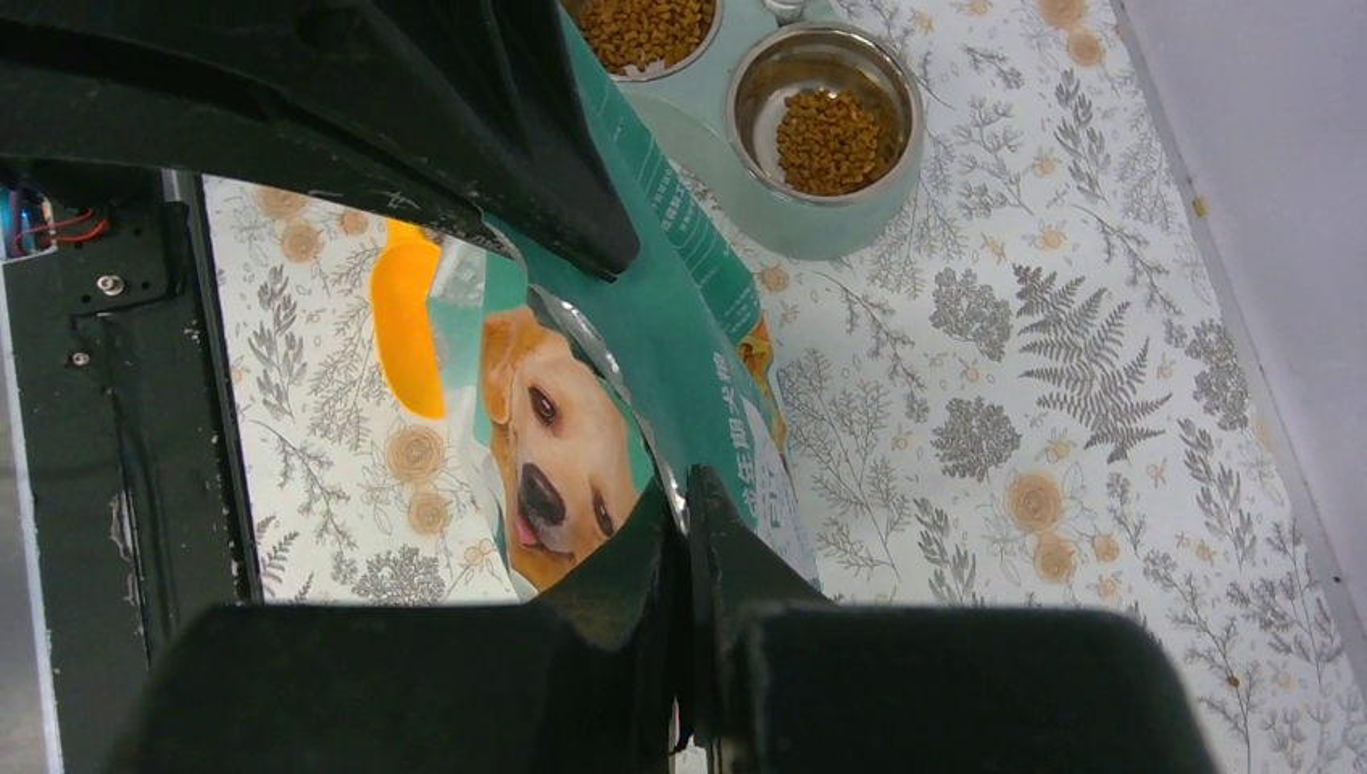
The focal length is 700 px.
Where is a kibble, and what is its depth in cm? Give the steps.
Position in the image: (837, 160)
Endpoints: (777, 142), (885, 142)
Apparent span = 885 - 777 = 108 px
Physical span ≈ 7.8 cm
Distance = focal length * physical span / apparent span = 700 * 7.8 / 108 = 50.6 cm
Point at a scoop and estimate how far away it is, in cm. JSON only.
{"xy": [405, 266], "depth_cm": 46.0}
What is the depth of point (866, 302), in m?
0.502
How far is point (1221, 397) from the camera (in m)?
0.500
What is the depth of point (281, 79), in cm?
8.9
